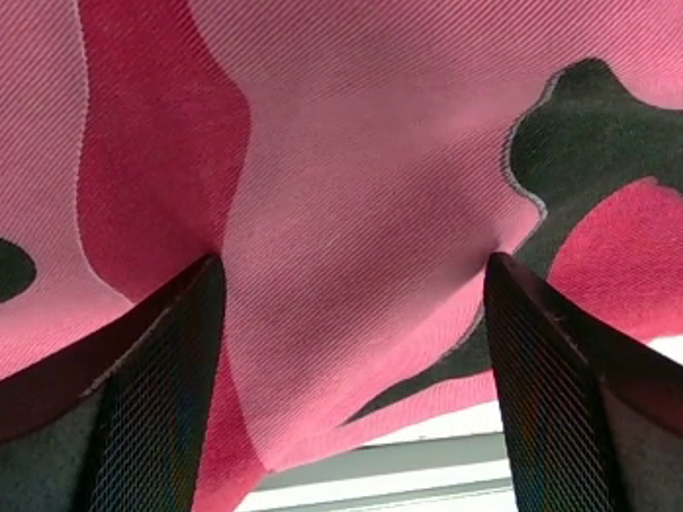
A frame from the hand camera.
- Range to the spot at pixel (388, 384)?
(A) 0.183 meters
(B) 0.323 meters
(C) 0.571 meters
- (A) 0.183 meters
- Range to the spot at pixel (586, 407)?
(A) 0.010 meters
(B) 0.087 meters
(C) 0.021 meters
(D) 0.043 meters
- (B) 0.087 meters
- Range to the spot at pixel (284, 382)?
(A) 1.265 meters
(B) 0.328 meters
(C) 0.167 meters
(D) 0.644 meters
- (C) 0.167 meters
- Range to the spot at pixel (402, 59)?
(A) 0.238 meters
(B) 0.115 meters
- (B) 0.115 meters
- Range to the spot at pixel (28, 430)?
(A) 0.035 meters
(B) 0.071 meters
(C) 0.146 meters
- (B) 0.071 meters
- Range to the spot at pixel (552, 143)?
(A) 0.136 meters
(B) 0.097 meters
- (A) 0.136 meters
